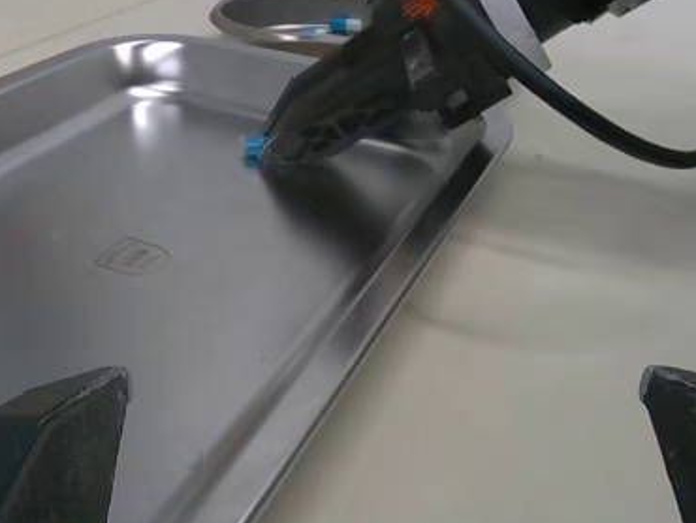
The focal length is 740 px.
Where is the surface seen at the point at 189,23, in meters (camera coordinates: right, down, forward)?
(-0.099, -0.148, 0.472)

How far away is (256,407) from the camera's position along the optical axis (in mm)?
191

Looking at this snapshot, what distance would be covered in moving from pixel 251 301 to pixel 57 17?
1.052ft

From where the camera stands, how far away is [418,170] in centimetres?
31.7

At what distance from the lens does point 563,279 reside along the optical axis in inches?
10.03

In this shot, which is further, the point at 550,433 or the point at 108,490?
the point at 550,433

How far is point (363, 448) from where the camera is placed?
0.18 meters

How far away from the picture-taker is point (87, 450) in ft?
0.27

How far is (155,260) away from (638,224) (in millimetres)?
183

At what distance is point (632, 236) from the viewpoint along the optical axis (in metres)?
0.28

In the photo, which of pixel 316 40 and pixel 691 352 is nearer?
pixel 691 352

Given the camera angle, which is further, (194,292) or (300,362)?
(194,292)

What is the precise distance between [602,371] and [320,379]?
9.1 centimetres

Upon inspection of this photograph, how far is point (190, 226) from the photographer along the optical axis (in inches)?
10.50

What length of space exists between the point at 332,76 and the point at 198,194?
0.07 m

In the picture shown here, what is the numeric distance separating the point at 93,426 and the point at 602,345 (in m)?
0.18

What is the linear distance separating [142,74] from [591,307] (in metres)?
0.25

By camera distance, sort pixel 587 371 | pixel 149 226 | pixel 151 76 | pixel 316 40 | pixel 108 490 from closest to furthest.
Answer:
1. pixel 108 490
2. pixel 587 371
3. pixel 149 226
4. pixel 151 76
5. pixel 316 40

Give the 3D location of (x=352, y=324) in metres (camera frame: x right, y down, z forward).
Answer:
(0.001, 0.016, 0.192)

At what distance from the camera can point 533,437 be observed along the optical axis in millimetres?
190

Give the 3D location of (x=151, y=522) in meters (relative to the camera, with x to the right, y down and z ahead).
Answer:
(-0.043, 0.056, 0.156)

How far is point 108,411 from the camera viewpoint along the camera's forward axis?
0.09 metres

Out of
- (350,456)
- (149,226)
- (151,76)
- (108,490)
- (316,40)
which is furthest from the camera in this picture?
(316,40)
